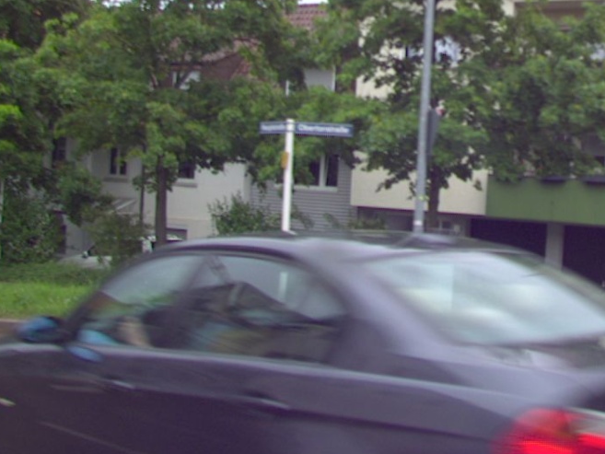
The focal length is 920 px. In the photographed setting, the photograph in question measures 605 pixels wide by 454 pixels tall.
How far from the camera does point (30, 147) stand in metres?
25.6

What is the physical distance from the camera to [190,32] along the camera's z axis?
725 inches

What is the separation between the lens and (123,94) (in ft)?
60.4

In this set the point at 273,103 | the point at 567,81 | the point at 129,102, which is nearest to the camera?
the point at 567,81

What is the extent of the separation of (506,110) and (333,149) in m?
4.02

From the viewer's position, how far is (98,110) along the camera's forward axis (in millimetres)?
22446

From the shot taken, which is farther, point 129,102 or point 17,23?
point 17,23

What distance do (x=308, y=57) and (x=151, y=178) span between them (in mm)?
6740

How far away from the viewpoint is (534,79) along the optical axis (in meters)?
15.1

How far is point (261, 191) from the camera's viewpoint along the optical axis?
2399cm

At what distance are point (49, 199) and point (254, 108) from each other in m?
12.5

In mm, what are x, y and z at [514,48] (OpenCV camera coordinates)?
(3960, -3241, 16679)

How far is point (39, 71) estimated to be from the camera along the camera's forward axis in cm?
1843

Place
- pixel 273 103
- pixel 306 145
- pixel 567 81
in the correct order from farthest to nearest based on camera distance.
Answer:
pixel 273 103, pixel 306 145, pixel 567 81

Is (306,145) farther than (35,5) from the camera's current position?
No

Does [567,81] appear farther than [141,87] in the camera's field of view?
No

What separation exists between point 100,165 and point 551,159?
61.5ft

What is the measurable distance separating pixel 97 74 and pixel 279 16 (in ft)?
13.2

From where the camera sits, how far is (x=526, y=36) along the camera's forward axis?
54.7 feet

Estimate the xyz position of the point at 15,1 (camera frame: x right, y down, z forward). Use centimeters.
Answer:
(-723, -563, 2456)

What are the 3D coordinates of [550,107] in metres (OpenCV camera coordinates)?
(4.17, -1.96, 15.01)

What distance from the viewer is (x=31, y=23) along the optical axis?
25.8 metres

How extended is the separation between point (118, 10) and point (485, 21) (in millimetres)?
7373
